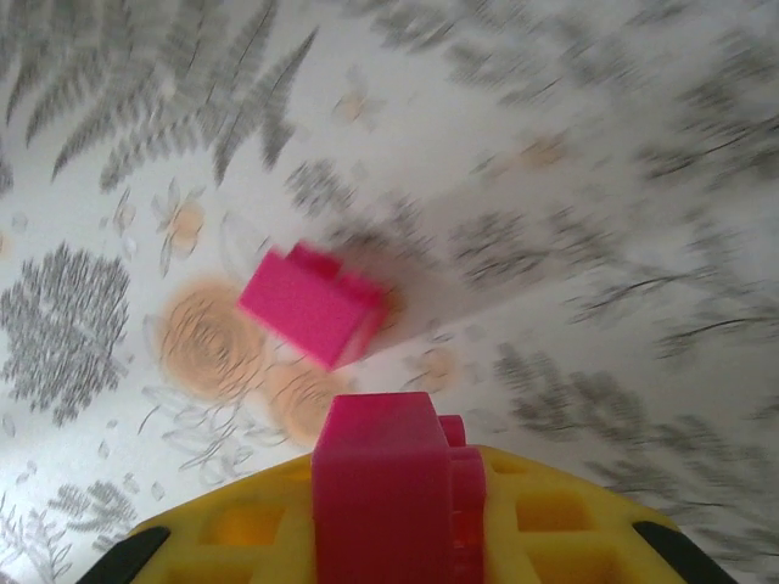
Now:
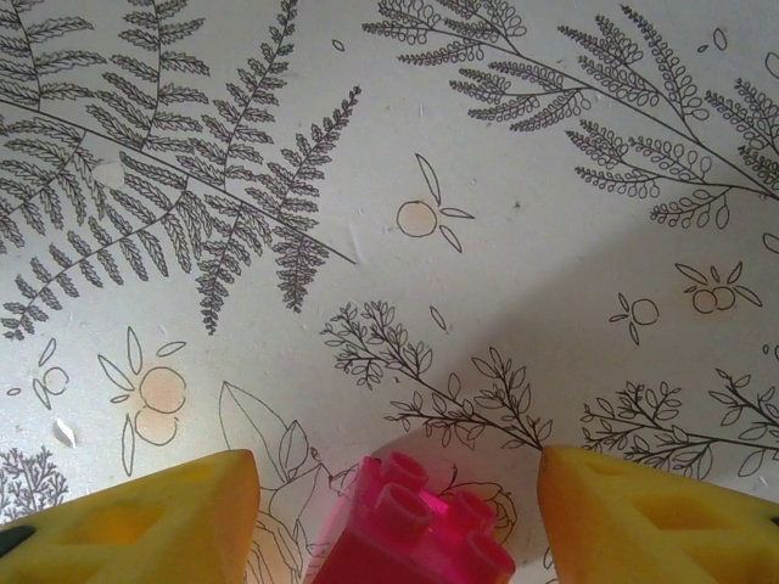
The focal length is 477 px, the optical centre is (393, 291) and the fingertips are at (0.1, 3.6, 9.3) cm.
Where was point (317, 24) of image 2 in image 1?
out of view
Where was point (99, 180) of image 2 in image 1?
[162, 93]
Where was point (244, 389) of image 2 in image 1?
[237, 218]
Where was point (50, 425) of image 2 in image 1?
[123, 241]
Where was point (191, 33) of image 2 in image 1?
out of view
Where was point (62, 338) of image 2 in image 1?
[133, 187]
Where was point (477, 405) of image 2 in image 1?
[383, 227]
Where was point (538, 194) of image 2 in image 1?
[426, 90]
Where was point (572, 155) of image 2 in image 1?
[449, 64]
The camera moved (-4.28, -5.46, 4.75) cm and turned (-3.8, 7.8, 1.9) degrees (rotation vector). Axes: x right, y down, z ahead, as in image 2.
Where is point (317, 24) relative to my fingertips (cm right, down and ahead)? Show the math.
Match in image 1: out of view, so can't triangulate
Estimated depth ≈ 10.1 cm
Right of the camera = (x − centre x) × depth ÷ focal length = (317 − 393) × 10.1 ÷ 477 = -1.6 cm
Down from the camera = (y − centre y) × depth ÷ focal length = (24 − 291) × 10.1 ÷ 477 = -5.7 cm
Offset = (right, down, depth) − fingertips = (-1.6, -5.7, 10.1) − (0.1, 3.6, 9.3) = (-1.7, -9.3, 0.8) cm
Would the fingertips close on that exact spot? no
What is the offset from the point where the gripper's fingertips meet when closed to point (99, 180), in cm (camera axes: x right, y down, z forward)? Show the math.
Match in image 1: (162, 93)
Lens distortion: small
Corrected for the turn = (162, 93) rotated by (3.8, -7.8, -1.9) degrees = (58, 46)
Disparity in y = 46 − 180 = -134 px
Pixels from centre = 46 − 291 = -245 px
Depth = (focal length × move down − pixels from centre × move ahead) ÷ disparity = (477 × (-5.46) − (-245) × 4.75) ÷ (-134) = (-2604.42 − (-1163.75)) ÷ (-134) = -1440.67 ÷ (-134) = 10.8 cm
Right of the camera = (x − centre x) × depth ÷ focal length = (99 − 393) × 10.8 ÷ 477 = -6.7 cm
Down from the camera = (y − centre y) × depth ÷ focal length = (180 − 291) × 10.8 ÷ 477 = -2.5 cm
Offset = (right, down, depth) − fingertips = (-6.7, -2.5, 10.8) − (0.1, 3.6, 9.3) = (-6.8, -6.1, 1.5) cm
Would the fingertips close on that exact spot? no
